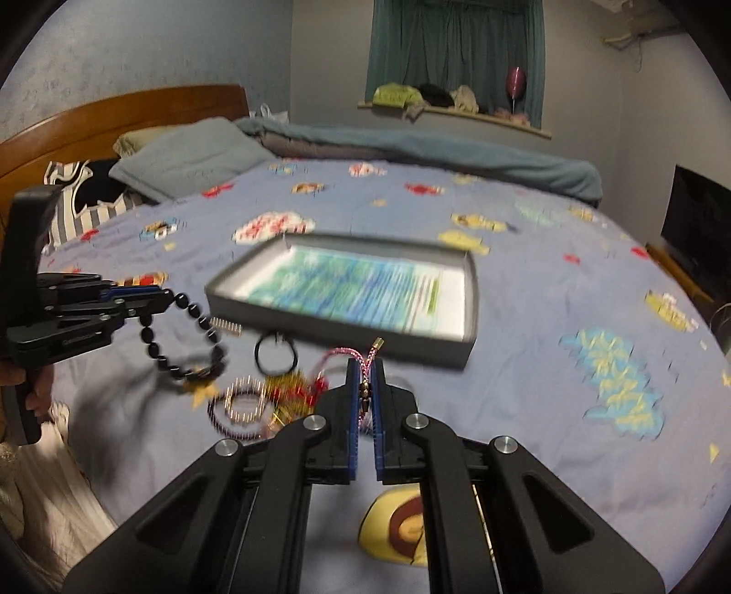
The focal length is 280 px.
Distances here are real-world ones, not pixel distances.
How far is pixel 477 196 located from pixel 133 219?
103.5 cm

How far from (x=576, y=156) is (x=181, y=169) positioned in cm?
264.0

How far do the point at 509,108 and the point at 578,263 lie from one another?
8.502ft

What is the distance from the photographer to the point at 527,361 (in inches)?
9.40

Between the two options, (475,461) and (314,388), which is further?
(314,388)

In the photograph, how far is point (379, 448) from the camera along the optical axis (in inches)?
2.59

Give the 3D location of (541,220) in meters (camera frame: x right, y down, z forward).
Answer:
(0.470, -0.205, 0.607)

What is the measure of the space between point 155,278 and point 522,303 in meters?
0.55

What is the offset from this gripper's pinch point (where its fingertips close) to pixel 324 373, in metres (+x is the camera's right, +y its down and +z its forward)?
(-0.034, 0.028, 0.108)

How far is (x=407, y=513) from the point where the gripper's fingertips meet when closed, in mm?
103

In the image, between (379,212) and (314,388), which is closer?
(314,388)

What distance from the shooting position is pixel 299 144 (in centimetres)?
117.1

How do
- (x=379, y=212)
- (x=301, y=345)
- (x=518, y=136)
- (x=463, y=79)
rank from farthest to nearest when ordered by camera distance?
(x=463, y=79), (x=518, y=136), (x=379, y=212), (x=301, y=345)

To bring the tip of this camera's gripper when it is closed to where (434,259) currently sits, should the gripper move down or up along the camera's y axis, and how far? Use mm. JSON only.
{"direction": "up", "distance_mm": 92}

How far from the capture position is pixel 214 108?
4.053 feet

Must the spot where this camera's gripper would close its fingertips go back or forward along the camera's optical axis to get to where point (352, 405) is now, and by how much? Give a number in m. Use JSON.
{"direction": "back", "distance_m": 0.045}

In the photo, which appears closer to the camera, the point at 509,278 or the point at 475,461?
the point at 475,461

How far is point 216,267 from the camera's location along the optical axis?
401 mm

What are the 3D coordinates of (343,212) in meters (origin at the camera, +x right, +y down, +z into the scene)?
(-0.040, -0.192, 0.599)

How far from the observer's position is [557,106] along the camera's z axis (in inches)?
55.74

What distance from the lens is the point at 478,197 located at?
2.432ft

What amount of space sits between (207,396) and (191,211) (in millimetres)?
593

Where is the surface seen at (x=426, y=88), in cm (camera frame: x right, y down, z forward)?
(55.5, -179.7, 185.6)

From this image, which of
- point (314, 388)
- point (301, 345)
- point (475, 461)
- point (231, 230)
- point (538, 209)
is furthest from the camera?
point (538, 209)

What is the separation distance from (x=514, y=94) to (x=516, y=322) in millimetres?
2772

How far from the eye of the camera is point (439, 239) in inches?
18.63

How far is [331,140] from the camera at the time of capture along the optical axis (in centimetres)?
114.5
